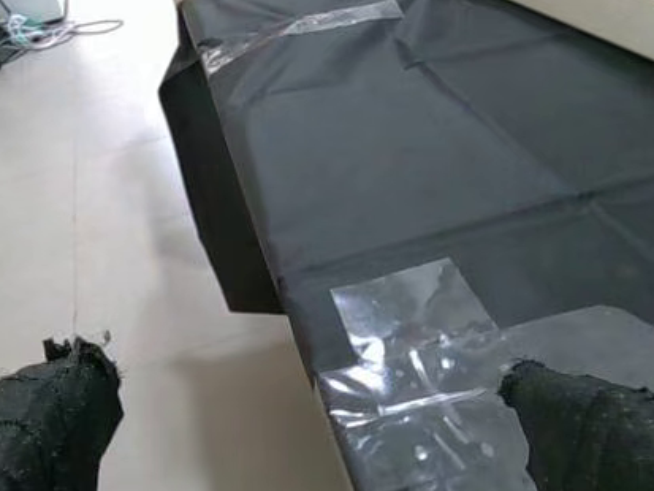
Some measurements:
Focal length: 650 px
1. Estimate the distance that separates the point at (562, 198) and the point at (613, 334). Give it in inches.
Best guess: 3.8 in.
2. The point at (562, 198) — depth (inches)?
12.6 in from the camera.
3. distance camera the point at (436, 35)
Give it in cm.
Around 53.5 cm.
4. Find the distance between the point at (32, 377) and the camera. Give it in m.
The point at (32, 377) sits about 0.084 m away.
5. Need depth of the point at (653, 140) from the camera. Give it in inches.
14.1 in or so.
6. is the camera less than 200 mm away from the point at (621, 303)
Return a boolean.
false
